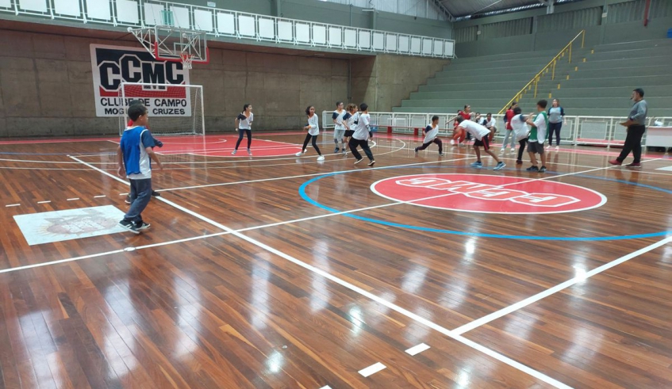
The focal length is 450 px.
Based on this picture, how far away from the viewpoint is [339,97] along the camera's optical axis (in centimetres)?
2916

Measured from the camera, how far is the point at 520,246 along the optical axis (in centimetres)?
514

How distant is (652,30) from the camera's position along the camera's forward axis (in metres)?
23.7

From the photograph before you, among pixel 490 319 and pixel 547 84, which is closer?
pixel 490 319

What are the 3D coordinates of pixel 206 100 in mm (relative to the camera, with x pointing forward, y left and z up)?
(24219, 7024, 5128)

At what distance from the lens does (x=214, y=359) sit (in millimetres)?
2854

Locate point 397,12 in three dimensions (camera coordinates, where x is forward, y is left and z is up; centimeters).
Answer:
(3041, -422, 1244)

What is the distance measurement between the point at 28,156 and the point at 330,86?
1884 centimetres

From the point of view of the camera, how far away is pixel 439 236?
5535 millimetres

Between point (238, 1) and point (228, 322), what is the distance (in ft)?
80.6

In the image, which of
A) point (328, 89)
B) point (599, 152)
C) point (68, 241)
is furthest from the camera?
point (328, 89)

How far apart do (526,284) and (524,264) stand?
1.88 feet

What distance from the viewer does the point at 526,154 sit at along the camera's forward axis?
15.1 m

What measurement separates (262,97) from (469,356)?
24668 mm

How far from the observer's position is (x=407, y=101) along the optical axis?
28484mm

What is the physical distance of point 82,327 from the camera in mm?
3258

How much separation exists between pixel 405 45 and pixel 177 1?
1374 centimetres

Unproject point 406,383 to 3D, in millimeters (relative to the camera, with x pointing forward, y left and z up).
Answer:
(2600, -412, -1106)

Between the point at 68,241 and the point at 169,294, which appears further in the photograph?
the point at 68,241

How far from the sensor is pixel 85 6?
18.0 m

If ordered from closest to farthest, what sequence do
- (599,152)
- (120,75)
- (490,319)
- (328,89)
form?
(490,319) < (599,152) < (120,75) < (328,89)

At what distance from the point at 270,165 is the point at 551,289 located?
344 inches

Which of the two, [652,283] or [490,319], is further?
[652,283]
